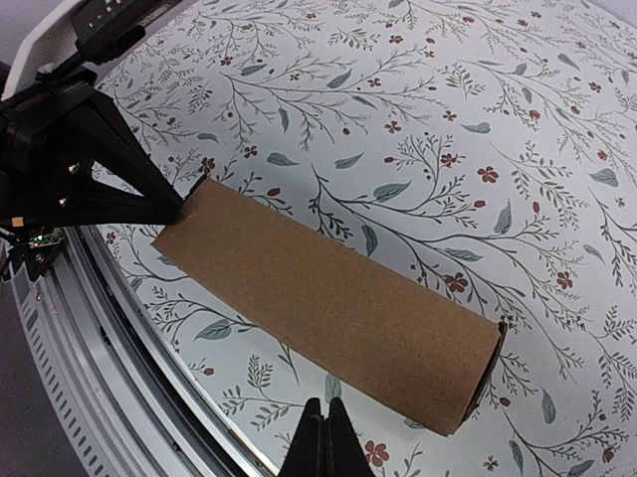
how about pixel (575, 345), is it farther than 330 millimetres from the camera
no
Depth of pixel (390, 254) from the viewer? A rough figure will do.
245 millimetres
Pixel (86, 275) or pixel (458, 364): which one is farther away from the camera?
pixel (86, 275)
From this vantage point, how far off is pixel (378, 56)? A rough figure will do.
327 millimetres
Tell me the distance between the camera and pixel (69, 45). A rough figure will do.
106 millimetres
What is the distance between the camera and pixel (508, 212)? A rough figure will do.
237 millimetres
how far away is pixel (69, 45) from pixel (378, 56)
A rough figure will do.
302 millimetres
